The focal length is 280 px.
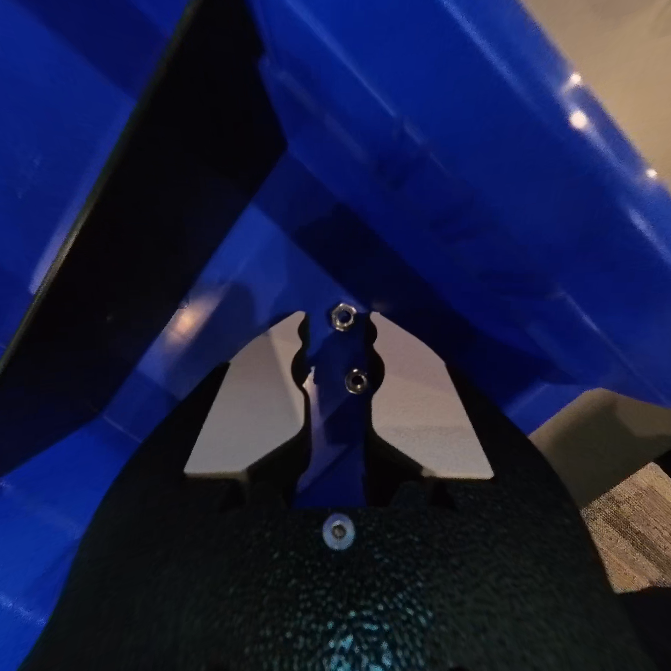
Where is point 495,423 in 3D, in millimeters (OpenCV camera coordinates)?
(42, 23, 74)

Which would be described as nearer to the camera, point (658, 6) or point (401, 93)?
point (401, 93)

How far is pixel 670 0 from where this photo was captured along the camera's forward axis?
0.11 meters

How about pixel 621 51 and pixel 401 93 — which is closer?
pixel 401 93

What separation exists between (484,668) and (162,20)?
0.21 meters

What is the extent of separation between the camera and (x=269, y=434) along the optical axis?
7.1 centimetres

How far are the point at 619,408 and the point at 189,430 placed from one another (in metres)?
0.21

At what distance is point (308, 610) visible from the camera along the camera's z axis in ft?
0.14

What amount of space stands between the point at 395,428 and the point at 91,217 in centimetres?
9.1

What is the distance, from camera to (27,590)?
110 millimetres

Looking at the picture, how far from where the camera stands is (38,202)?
0.458 feet

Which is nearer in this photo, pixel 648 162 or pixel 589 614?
pixel 589 614

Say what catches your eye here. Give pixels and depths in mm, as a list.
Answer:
- blue bin [435,163]: 64 mm

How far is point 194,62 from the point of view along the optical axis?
2.47 inches

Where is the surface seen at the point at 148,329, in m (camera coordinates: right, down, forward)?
(-0.092, -0.003, 0.138)

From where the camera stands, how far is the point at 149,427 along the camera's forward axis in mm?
170

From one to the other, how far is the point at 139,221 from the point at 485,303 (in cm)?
11.9

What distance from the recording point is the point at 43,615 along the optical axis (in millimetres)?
109
